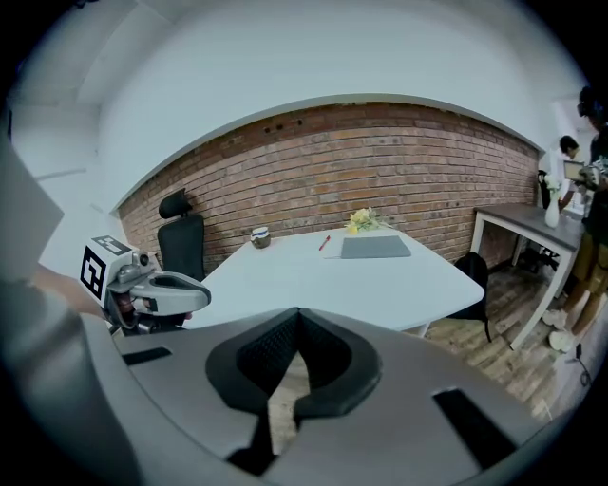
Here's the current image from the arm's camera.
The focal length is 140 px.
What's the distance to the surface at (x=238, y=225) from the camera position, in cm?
About 94.7 cm

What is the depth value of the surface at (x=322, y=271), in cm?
About 41.1 cm

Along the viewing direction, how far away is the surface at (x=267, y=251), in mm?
About 645 mm

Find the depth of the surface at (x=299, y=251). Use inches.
About 22.8 in

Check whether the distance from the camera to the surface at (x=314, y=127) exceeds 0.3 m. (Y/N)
Y

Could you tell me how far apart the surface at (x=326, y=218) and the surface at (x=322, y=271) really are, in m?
About 0.510 m

